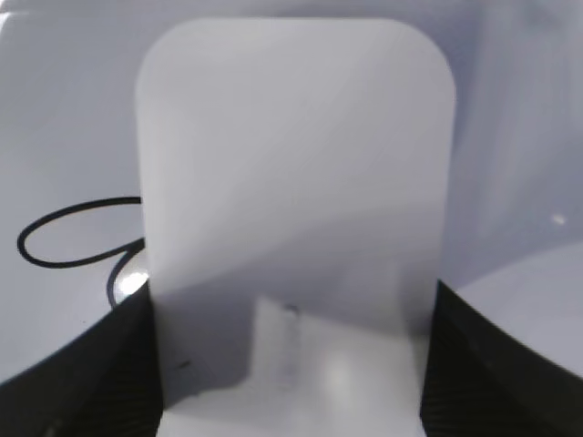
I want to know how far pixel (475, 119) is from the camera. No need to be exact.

121mm

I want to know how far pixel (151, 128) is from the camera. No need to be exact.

86mm

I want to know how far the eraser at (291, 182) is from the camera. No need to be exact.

88mm

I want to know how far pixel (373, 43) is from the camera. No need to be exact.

81mm

